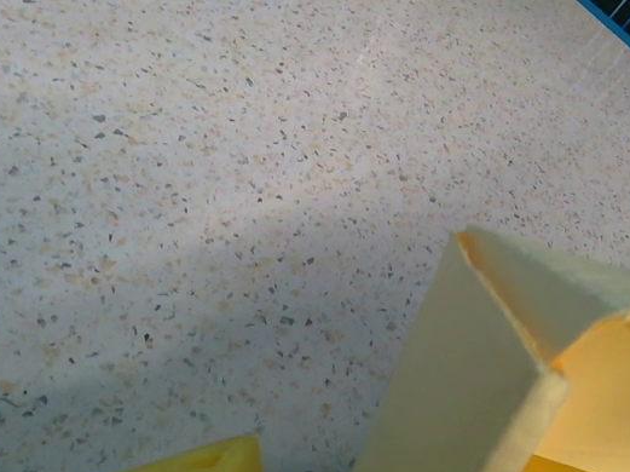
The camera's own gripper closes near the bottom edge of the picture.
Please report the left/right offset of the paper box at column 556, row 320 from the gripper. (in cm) 2 to the right
